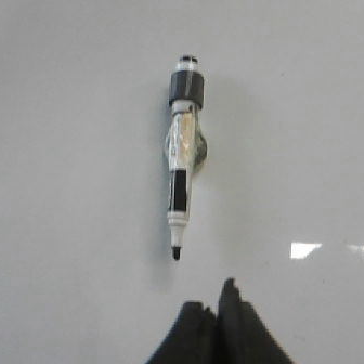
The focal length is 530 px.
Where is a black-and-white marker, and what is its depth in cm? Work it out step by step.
Location: (181, 157)
Edges: (185, 55), (185, 227)
Span in pixels = 227 - 55 = 172 px
True span: about 12.0 cm
Depth = focal length * true span / span in pixels = 530 * 12.0 / 172 = 37.0 cm
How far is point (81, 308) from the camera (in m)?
0.368
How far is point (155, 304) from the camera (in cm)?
36.5
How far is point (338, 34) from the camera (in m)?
0.391
